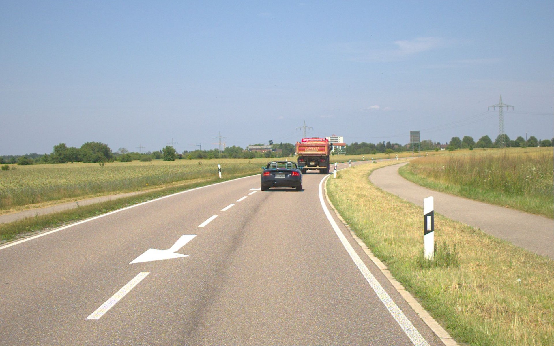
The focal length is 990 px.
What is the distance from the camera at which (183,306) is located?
996cm

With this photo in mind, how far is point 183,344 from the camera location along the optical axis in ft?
26.1

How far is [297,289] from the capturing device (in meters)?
11.2

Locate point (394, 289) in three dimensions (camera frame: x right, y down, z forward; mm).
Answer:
(1378, 1380, 11404)

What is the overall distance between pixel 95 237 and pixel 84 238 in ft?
1.02

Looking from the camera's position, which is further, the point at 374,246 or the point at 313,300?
the point at 374,246

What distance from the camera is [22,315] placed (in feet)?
30.5

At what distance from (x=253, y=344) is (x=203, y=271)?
15.9 ft

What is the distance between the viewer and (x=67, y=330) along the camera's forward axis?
852 cm

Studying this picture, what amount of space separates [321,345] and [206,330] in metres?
1.16

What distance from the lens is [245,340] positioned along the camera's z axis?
812 centimetres

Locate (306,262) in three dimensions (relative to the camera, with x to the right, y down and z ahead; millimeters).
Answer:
(448, 1325, 14145)

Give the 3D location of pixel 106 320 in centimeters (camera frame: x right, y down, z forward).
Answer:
(-155, 138, 909)

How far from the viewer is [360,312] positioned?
9.68 metres

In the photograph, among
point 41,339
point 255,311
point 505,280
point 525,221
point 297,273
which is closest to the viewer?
point 41,339

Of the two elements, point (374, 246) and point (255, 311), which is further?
point (374, 246)

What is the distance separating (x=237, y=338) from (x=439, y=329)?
186cm

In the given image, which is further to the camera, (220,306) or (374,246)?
(374,246)

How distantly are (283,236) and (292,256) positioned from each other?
3.68 m

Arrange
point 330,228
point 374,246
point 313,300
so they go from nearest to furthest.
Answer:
point 313,300
point 374,246
point 330,228

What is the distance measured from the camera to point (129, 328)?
869 centimetres

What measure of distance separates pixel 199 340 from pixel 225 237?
33.3ft

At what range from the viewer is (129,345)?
25.9 ft
